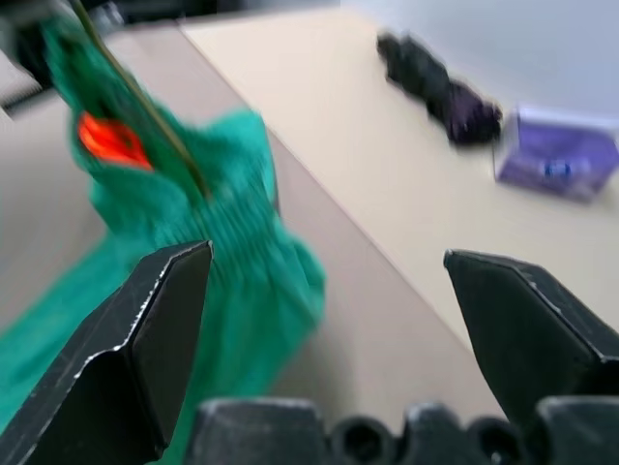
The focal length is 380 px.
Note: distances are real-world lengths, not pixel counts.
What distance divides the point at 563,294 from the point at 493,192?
437 millimetres

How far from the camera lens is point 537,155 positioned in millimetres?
448

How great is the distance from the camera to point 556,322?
6.3cm

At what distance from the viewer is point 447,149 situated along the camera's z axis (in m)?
0.514

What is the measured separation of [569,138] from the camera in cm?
45.0

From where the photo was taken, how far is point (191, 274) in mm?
82

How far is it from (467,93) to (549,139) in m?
0.121

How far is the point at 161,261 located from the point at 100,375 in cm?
2.5

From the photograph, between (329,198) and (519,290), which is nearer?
(519,290)

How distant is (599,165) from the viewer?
0.433 meters

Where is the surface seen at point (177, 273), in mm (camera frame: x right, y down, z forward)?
(-25, 8, 73)

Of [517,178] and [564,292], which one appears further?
[517,178]

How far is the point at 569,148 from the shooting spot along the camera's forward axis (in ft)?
1.461

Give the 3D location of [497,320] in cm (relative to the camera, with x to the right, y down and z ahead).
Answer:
(3.9, 1.8, 7.9)

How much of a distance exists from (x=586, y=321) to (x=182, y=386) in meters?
0.072

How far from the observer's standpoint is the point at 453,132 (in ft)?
1.662

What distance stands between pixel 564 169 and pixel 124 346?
518mm

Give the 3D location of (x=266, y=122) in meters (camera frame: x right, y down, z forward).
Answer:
(-0.056, -0.148, 0.514)

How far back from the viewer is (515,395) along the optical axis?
0.236 ft

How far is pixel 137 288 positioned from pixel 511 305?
0.070m

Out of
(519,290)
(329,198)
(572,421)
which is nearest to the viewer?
(572,421)

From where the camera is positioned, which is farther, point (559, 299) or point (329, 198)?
point (329, 198)

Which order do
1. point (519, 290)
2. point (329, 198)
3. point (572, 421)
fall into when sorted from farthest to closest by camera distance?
point (329, 198) → point (519, 290) → point (572, 421)
